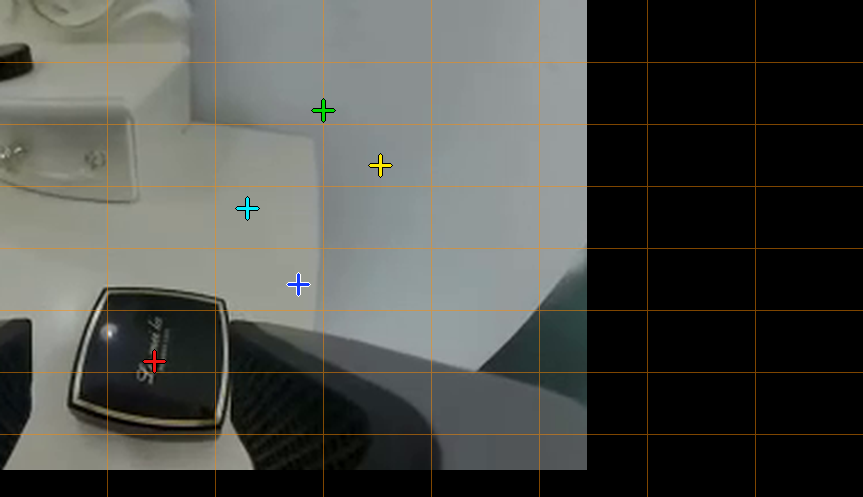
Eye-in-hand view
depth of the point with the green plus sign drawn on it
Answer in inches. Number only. 14
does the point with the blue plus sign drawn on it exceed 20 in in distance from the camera no
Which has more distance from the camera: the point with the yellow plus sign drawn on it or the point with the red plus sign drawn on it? point with the yellow plus sign drawn on it
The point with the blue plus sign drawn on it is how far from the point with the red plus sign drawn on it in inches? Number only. 4
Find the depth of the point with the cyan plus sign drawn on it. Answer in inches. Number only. 10
